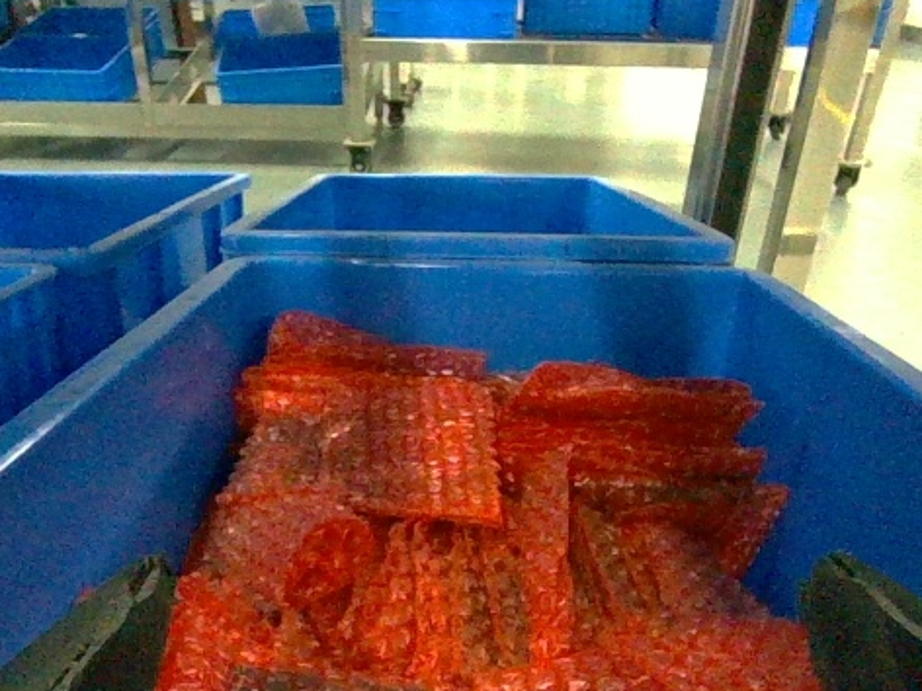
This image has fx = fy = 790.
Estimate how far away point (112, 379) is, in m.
0.31
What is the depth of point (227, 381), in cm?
45.7
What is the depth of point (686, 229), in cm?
60.7
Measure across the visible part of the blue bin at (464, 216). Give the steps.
Real size ≈ 35.3 cm
Edge pixels: (259, 214), (692, 220)
Size in the image = √((692 - 259)² + (220 - 214)²) = 433 px
